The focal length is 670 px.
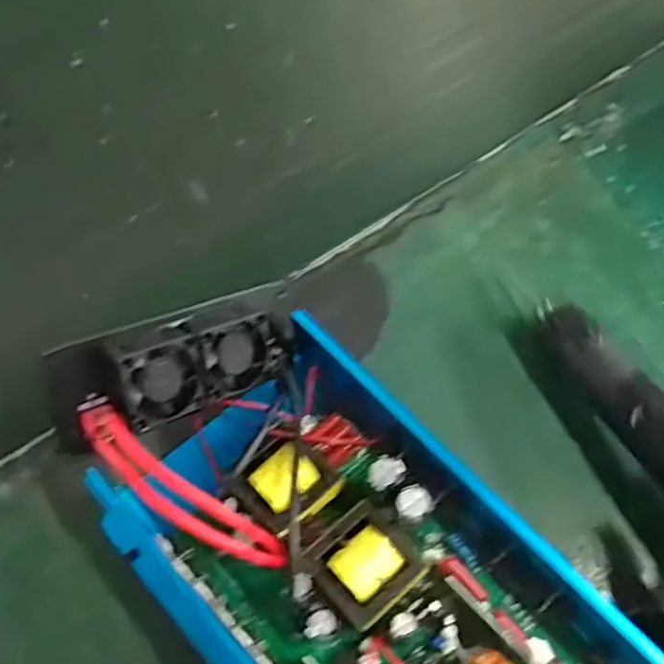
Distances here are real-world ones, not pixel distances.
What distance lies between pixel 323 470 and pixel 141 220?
9.18 inches

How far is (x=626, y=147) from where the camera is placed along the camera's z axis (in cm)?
50.9

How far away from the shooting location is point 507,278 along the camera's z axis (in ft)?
1.480

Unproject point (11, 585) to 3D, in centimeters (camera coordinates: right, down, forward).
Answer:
(-17.5, 14.2, 35.1)

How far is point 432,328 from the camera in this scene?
44.1 centimetres

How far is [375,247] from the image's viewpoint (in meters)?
0.466

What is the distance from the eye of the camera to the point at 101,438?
1.030ft

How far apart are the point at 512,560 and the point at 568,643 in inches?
1.93

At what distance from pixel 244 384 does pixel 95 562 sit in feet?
0.426

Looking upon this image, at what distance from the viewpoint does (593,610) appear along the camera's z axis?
288 mm

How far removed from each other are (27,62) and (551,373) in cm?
64.8

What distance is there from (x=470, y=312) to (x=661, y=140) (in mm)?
203

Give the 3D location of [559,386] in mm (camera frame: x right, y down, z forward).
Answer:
(139, 38, 408)

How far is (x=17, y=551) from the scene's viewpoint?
14.10 inches

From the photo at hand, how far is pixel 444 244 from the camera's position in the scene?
1.497 feet

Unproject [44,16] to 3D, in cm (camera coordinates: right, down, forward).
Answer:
(-29.7, -31.1, 77.0)

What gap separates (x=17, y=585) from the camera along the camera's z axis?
1.152 ft
